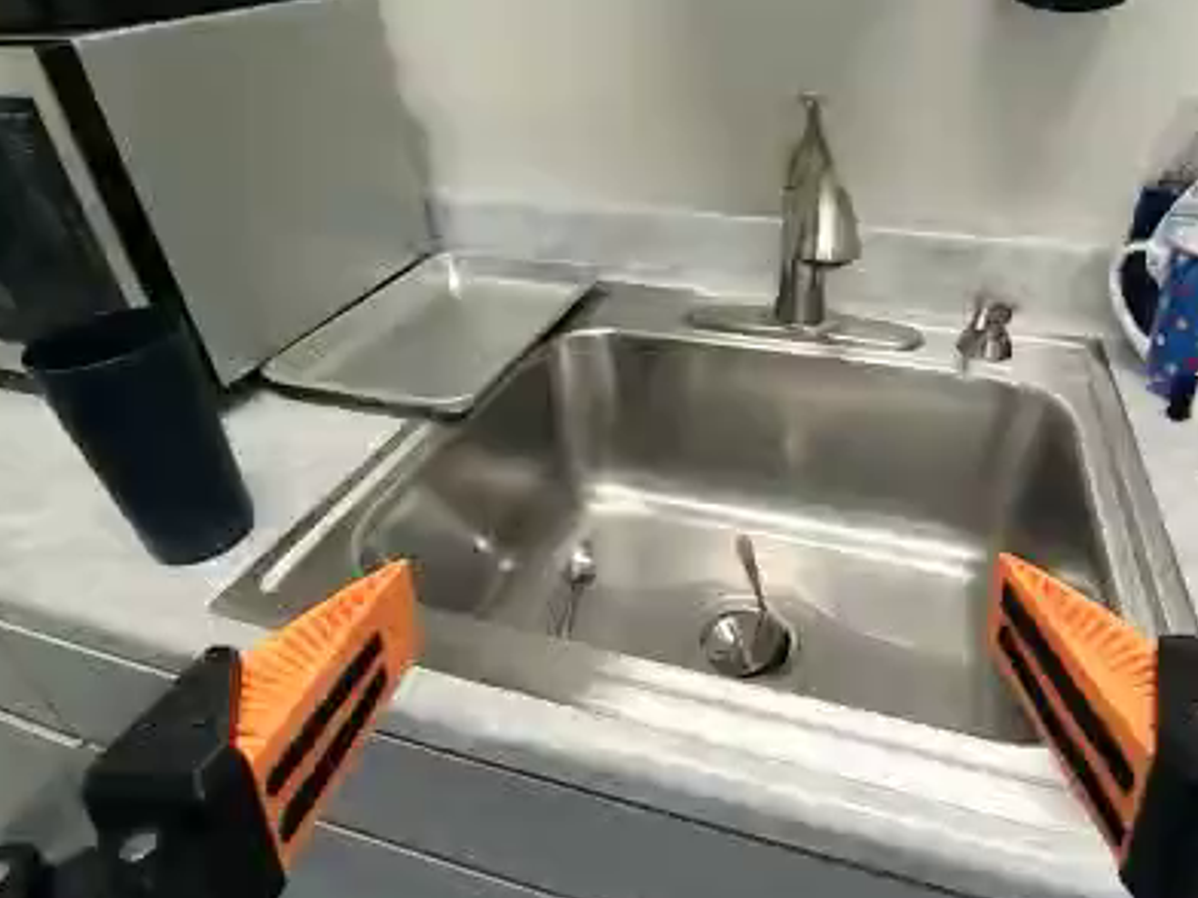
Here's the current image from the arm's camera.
From the point of view of a person staring straight into this camera, is the faucet toward their right or left?
left
After trading the spots of the dark cup and the faucet, which way would the dark cup have moved in the picture, right or left?
right
Is the pixel column number of the dark cup higher than that of the image's centre column?
no
